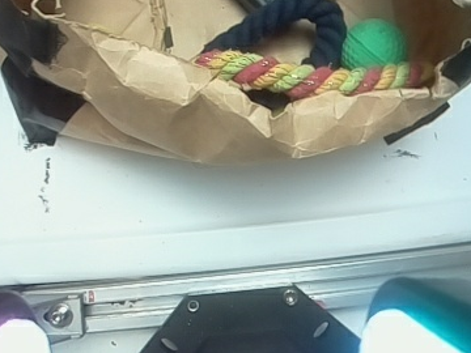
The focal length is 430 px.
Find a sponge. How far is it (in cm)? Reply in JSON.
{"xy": [372, 45], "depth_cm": 25.2}
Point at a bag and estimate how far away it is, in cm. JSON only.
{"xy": [173, 96], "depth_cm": 17.3}
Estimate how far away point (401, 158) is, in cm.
28.1
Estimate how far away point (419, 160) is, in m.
0.281
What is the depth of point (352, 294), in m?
0.279
